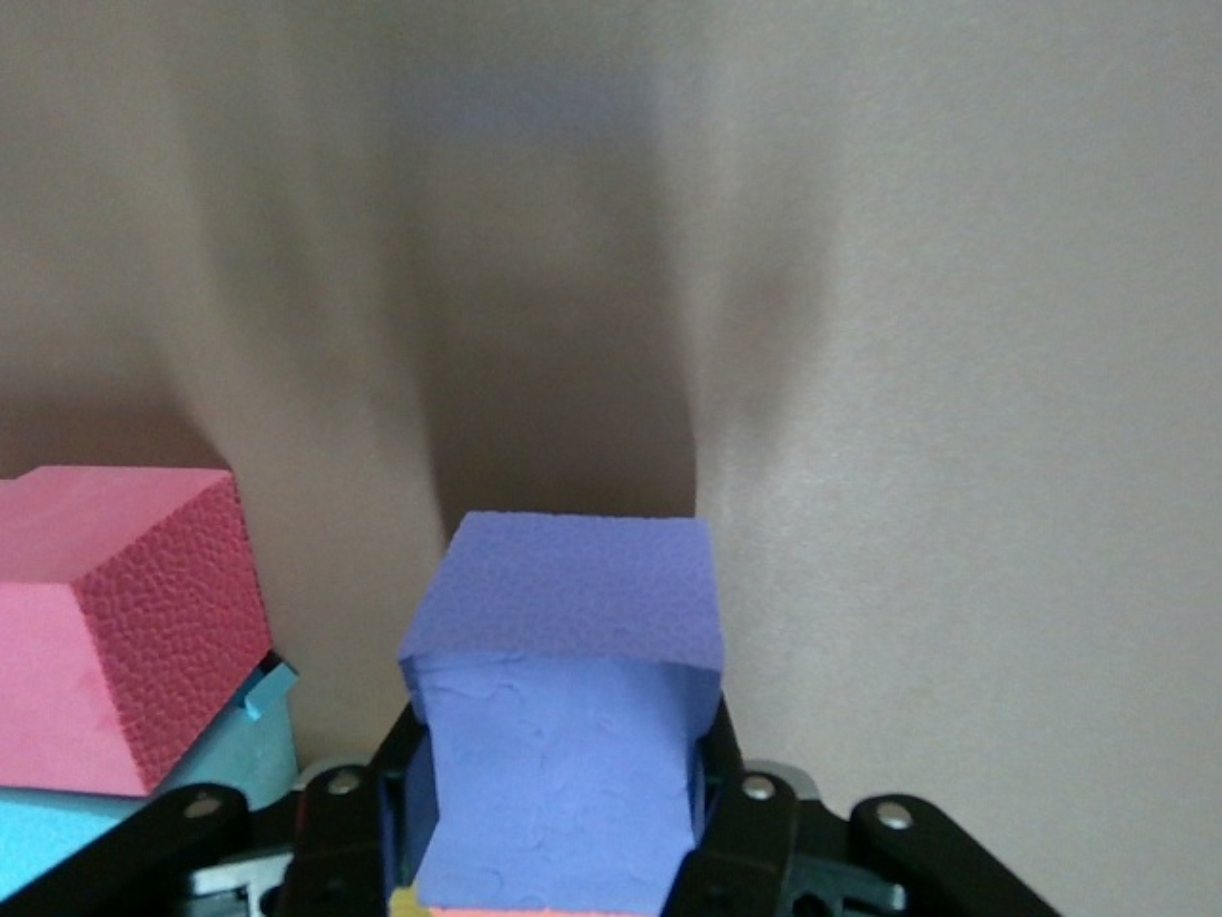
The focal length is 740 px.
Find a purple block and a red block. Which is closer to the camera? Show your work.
Purple block: at (562, 648), depth ~ 13.0 cm
Red block: at (134, 625), depth ~ 17.1 cm
Comparison: 13.0 < 17.1
Answer: purple block
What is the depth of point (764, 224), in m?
0.16
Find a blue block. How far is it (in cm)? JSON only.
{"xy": [243, 753], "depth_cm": 21.7}
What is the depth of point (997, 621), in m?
0.20
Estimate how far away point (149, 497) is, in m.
0.19
